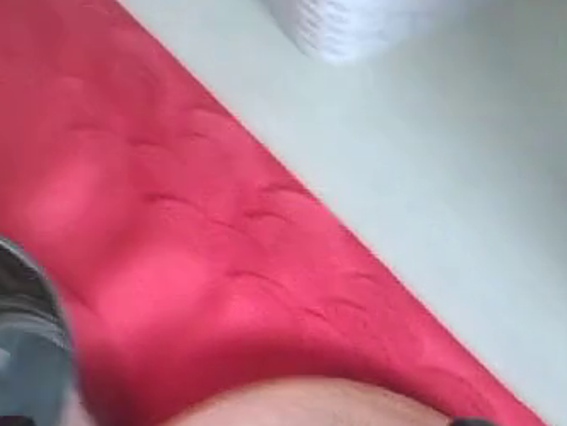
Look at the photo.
viewer distance to point <159, 264>:
10.4 in
lens-to-point <7, 322> distance:
9.6 in
measured distance point <159, 264> to point <230, 365>:
1.5 in
point <498, 87> distance to camera:
11.5 in
point <326, 271> depth value:
10.3 in
line length point <402, 297> to point <326, 271>:
1.0 in
depth to point <402, 297>:
10.2 in
camera range to point <564, 130>:
11.3 in
